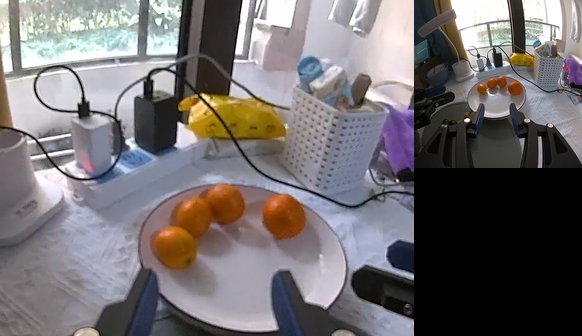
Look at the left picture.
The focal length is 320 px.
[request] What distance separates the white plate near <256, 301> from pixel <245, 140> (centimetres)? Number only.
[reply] 25.2
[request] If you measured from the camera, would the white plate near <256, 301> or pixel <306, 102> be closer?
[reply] white plate near <256, 301>
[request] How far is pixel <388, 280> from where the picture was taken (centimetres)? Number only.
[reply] 13.1
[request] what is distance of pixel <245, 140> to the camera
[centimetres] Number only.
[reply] 43.8
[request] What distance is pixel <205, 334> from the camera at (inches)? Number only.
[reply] 8.2
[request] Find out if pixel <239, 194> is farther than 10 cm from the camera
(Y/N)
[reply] Y
